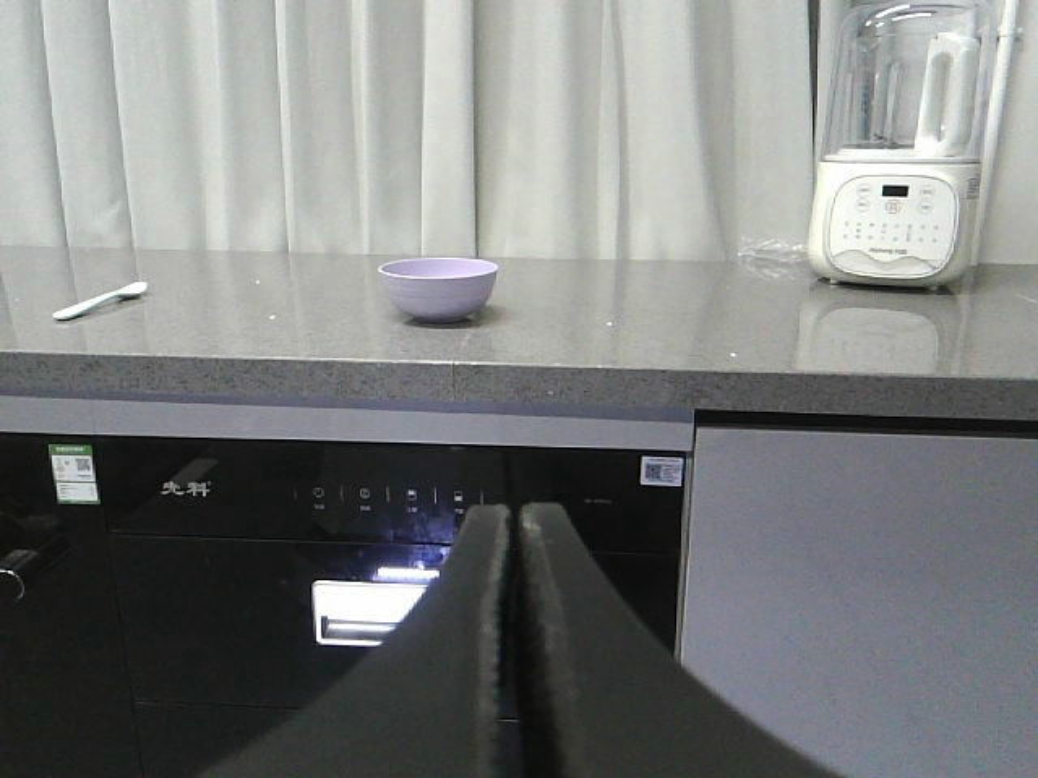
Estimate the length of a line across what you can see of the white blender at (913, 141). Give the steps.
Actual size ~ 21.0 cm
Endpoints: (827, 132), (980, 148)
Size in pixels = sqrt((980 - 827)**2 + (148 - 132)**2) = 154 px
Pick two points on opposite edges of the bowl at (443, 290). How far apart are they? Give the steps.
Actual size ~ 11.4 cm
Endpoints: (386, 290), (492, 290)
Size in pixels = 492 - 386 = 106 px
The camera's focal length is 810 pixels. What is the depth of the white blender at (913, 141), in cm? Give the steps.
Distance from the camera = focal length * actual size / size in pixels = 810 * 21.0 / 154 = 110.5 cm
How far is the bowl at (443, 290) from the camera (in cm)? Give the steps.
Distance from the camera = focal length * actual size / size in pixels = 810 * 11.4 / 106 = 87.1 cm
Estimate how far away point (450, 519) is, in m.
0.815
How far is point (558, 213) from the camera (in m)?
1.345
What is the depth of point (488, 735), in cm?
6.5
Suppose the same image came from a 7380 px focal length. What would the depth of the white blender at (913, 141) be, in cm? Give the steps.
Distance from the camera = focal length * actual size / size in pixels = 7380 * 21.0 / 154 = 1006.4 cm
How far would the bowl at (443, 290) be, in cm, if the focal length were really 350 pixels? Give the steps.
Distance from the camera = focal length * actual size / size in pixels = 350 * 11.4 / 106 = 37.6 cm
